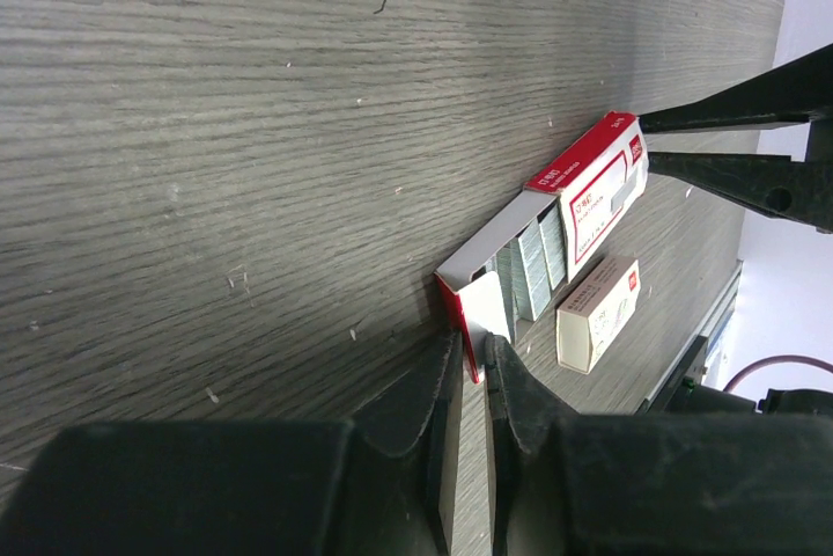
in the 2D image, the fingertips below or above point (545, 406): Above
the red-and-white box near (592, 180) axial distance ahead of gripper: 59 mm
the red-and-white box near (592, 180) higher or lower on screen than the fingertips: Higher
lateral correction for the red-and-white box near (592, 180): Right
